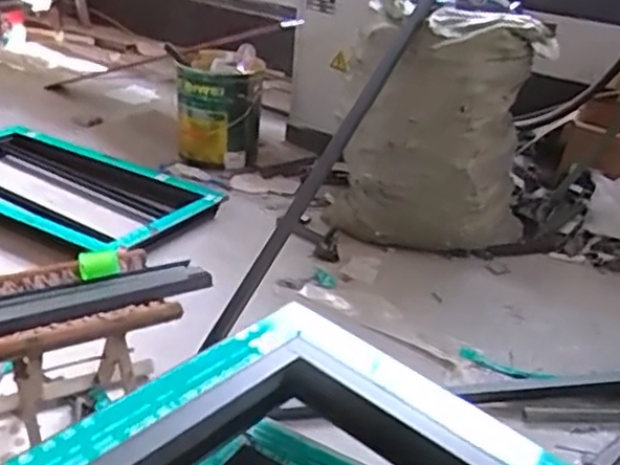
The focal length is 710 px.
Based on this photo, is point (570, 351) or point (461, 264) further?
point (461, 264)

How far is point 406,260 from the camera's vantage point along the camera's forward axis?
6.265 ft

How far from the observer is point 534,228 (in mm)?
2097

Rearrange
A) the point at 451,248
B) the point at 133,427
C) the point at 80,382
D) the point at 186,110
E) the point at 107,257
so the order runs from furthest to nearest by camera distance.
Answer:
the point at 186,110, the point at 451,248, the point at 80,382, the point at 107,257, the point at 133,427

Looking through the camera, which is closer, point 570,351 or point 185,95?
point 570,351

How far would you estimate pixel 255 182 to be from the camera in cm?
232.5

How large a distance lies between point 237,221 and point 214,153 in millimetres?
366

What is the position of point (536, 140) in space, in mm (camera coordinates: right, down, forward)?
(824, -331, 2614)

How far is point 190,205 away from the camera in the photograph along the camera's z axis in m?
2.044

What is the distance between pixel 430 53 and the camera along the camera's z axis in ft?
5.581

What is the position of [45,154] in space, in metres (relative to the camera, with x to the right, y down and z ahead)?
(-0.862, -0.253, 2.320)

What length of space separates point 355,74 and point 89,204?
87.1 cm

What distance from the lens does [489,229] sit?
6.097 feet

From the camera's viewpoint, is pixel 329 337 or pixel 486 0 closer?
pixel 329 337

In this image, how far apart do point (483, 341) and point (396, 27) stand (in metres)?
0.779

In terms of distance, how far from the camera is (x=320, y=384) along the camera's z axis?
0.682m

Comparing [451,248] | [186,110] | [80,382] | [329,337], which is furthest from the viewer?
[186,110]

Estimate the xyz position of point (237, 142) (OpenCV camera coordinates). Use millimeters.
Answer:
(-262, -319, 2565)

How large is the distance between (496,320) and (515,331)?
0.191ft

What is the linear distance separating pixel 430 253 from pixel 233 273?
1.781 feet

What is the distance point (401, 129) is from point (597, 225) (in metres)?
0.722

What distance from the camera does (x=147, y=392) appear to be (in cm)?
61.0

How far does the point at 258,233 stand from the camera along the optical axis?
2.024 metres
